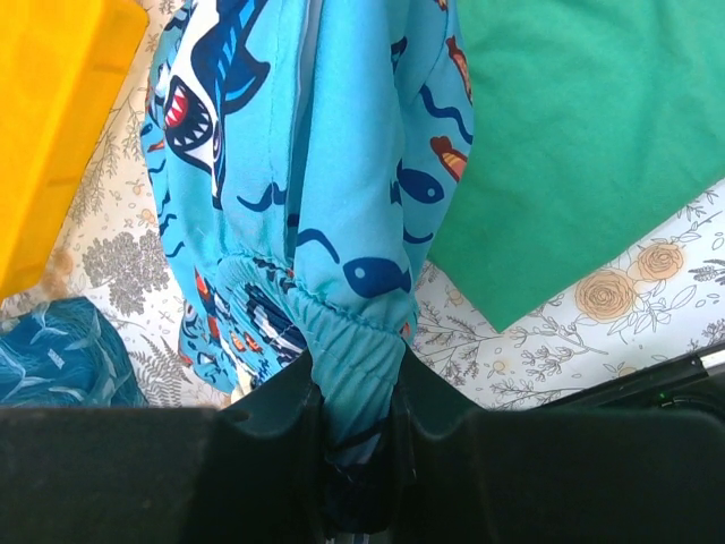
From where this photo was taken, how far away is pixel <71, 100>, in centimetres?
34.7

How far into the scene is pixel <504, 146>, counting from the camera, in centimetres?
28.8

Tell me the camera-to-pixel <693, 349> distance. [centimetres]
31.2

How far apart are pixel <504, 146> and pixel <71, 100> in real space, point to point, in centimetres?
33.2

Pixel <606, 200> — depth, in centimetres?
27.8

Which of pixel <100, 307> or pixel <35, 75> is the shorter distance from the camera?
pixel <35, 75>

